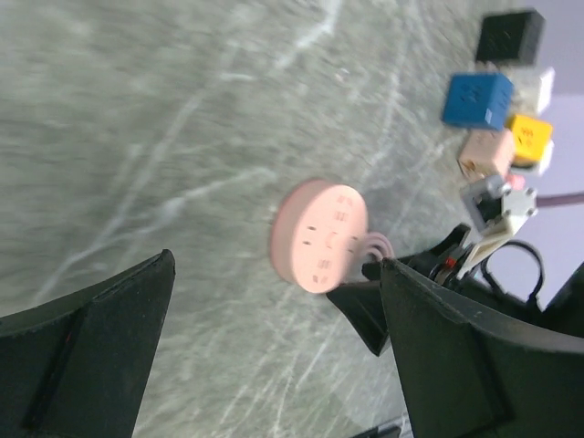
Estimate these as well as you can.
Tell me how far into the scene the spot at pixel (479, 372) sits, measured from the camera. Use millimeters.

approximately 71 millimeters

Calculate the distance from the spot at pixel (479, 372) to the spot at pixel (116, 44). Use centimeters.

approximately 21.7 centimeters

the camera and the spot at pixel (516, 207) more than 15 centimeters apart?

yes

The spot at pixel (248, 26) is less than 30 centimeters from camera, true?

yes

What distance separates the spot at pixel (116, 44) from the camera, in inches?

approximately 7.5 inches

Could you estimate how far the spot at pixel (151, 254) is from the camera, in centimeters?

approximately 23.5 centimeters

